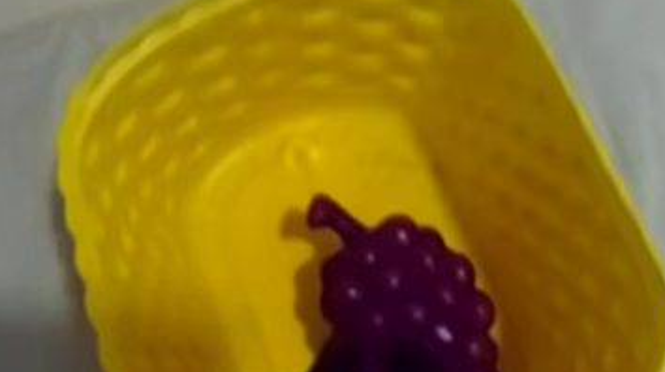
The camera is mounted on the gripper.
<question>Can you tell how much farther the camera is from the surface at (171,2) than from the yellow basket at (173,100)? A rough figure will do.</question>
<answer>It's 107 mm deeper.</answer>
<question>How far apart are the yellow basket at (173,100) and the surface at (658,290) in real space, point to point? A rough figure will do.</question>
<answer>Straight line: 214 mm.</answer>
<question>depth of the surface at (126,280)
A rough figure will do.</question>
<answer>I'd say 278 mm.</answer>
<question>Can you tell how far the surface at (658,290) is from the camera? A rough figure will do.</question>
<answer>Somewhere near 229 mm.</answer>
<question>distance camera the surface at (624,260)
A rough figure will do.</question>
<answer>Close to 243 mm.</answer>
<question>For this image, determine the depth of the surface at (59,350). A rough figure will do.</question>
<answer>It's roughly 348 mm from the lens.</answer>
